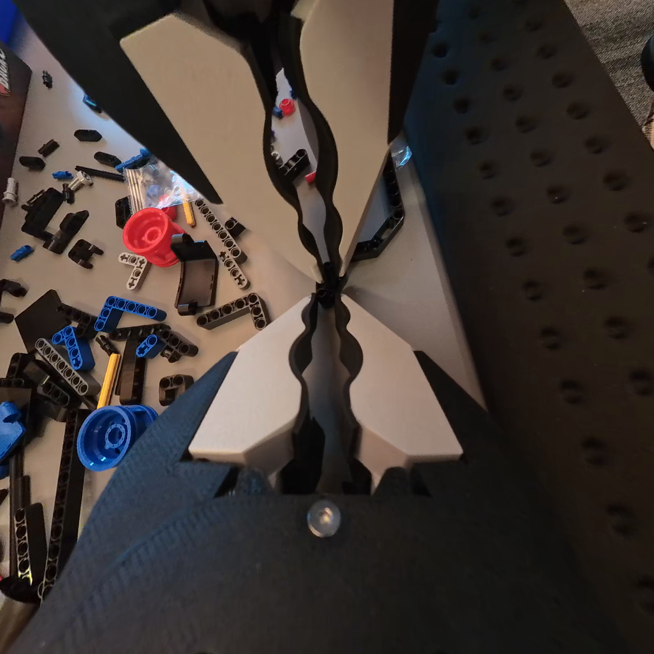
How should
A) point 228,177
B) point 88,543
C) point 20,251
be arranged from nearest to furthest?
point 88,543
point 228,177
point 20,251

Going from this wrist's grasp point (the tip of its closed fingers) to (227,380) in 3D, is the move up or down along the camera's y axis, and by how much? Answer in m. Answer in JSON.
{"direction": "down", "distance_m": 0.032}

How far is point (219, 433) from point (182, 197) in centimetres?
17.9

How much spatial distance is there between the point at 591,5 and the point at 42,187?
1796 millimetres

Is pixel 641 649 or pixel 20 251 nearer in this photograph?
pixel 641 649

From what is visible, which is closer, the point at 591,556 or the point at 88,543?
the point at 88,543

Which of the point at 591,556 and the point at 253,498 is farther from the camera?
the point at 591,556

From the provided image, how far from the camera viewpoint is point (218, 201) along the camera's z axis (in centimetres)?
9.0

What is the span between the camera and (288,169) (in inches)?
6.89

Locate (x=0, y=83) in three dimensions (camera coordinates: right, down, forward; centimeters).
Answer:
(-28.1, -20.9, 23.5)

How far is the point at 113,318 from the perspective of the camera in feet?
0.566

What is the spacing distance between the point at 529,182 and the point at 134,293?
9.16 inches

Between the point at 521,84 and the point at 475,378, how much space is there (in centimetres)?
15.6

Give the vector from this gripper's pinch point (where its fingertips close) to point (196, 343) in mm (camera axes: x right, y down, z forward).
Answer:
(-78, 25, 11)

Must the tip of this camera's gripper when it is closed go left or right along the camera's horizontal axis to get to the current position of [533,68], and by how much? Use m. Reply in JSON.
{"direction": "right", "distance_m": 0.109}

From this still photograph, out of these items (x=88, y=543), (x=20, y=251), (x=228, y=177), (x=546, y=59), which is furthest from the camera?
(x=20, y=251)

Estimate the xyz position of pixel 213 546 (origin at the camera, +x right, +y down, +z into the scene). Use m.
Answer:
(-0.019, 0.036, 0.046)

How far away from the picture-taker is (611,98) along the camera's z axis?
0.133 m

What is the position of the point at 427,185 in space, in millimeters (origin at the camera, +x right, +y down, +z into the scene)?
(56, -79, 153)

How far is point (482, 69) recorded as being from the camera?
151 mm

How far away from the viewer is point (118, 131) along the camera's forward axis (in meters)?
0.222

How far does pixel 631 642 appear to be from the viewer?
88mm

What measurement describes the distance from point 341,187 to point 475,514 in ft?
0.326

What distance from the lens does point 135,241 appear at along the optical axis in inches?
6.67

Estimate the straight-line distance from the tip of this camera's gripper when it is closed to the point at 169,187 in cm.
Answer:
14.1

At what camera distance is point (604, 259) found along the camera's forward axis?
116 millimetres

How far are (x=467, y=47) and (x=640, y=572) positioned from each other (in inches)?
9.85
